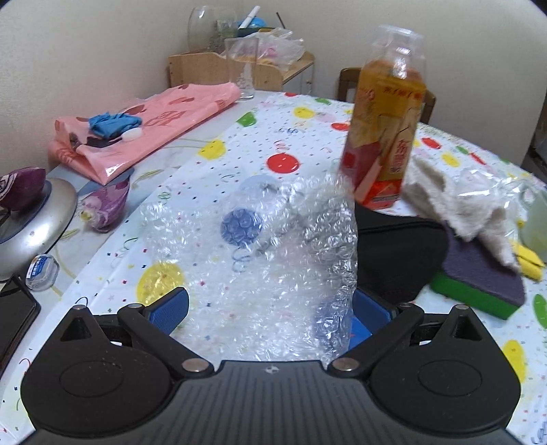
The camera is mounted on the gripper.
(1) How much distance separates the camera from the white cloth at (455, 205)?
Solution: 8.5 in, roughly.
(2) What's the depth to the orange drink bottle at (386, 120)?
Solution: The camera is 7.7 in from the orange drink bottle at (386, 120).
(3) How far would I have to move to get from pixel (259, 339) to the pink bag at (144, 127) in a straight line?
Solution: roughly 16.1 in
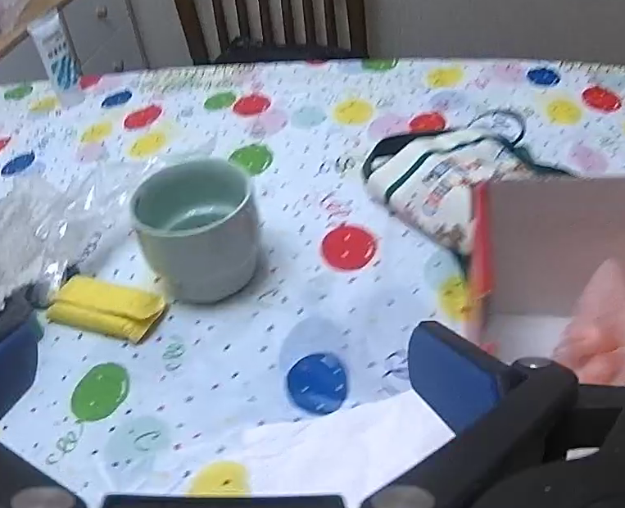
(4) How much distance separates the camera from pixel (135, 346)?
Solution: 16.2 in, roughly.
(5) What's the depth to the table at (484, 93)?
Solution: The camera is 23.7 in from the table at (484, 93).
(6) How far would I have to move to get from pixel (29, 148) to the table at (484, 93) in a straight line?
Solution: roughly 20.3 in
